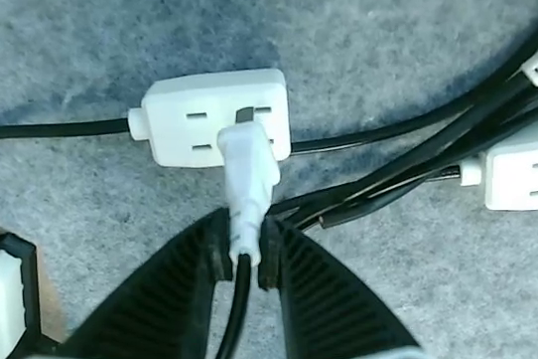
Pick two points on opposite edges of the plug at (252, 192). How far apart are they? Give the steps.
Physical size ≈ 4.2 cm
Edge pixels: (245, 123), (259, 262)
Size in the image = √((259 − 245)² + (262 − 123)²) = 140 px
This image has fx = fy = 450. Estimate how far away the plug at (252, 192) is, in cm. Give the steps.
Distance = focal length × physical size ÷ size in the image = 450 × 4.2 ÷ 140 = 13.5 cm
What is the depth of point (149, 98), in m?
0.154
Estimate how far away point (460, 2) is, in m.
0.158
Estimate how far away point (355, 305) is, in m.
0.093
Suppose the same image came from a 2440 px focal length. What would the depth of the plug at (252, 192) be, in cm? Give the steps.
Distance = focal length × physical size ÷ size in the image = 2440 × 4.2 ÷ 140 = 73.2 cm
